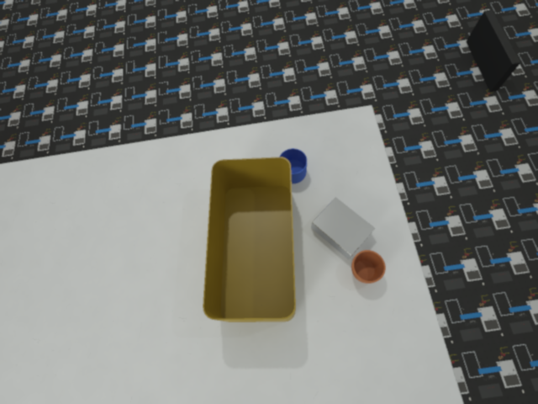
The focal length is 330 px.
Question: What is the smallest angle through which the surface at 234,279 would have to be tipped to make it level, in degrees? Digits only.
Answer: 0

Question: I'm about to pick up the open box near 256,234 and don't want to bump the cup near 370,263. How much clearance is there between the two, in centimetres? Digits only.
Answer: 12

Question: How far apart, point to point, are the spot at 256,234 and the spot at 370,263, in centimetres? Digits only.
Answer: 26

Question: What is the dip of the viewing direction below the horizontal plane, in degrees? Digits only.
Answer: 68

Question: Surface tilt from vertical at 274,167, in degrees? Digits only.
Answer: 0

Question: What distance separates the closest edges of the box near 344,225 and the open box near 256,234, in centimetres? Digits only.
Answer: 4

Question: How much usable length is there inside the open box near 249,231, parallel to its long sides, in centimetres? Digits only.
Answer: 31

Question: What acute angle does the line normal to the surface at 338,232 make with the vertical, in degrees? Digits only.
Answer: 0

